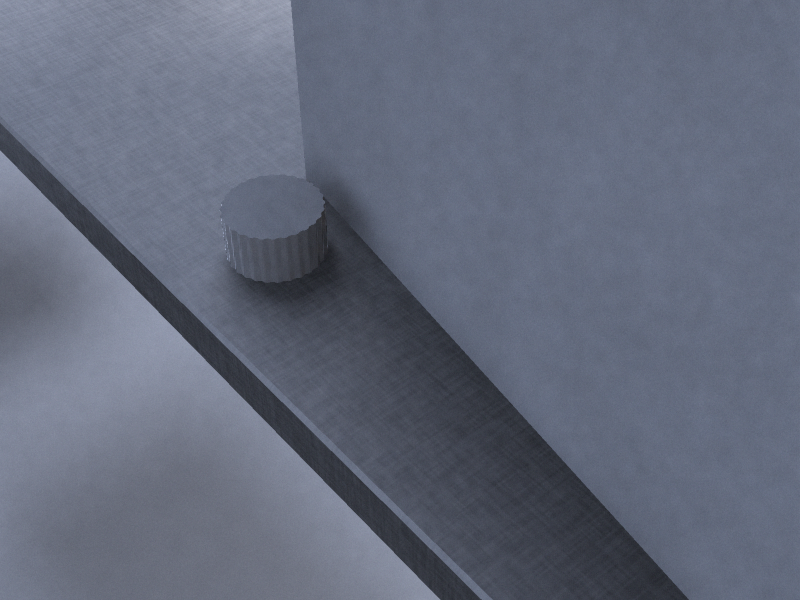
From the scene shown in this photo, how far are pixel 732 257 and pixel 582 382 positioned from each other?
0.351 feet

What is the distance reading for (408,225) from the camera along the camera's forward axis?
0.480m

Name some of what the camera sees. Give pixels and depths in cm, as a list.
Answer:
- cap (274, 228): 49.9 cm

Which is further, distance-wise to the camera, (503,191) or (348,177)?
(348,177)

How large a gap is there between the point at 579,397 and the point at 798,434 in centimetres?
10.8

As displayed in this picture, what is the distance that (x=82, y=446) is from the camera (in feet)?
4.310

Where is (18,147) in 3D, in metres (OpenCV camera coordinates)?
(-0.202, -0.081, 0.603)

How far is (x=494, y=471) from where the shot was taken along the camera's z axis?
1.414ft

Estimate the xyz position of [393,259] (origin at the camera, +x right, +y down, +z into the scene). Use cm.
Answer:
(-0.3, -1.8, 50.8)

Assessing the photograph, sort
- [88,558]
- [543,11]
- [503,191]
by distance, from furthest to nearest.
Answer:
[88,558] > [503,191] > [543,11]

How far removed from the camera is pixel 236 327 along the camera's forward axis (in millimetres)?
490

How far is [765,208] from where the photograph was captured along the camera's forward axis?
0.285 meters

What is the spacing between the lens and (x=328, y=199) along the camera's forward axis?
552 mm

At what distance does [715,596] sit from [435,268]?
17.3cm

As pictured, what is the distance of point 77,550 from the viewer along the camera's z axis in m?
1.209

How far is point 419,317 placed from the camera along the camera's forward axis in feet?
1.618

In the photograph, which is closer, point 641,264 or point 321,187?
point 641,264

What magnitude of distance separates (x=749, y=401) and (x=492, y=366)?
0.499ft
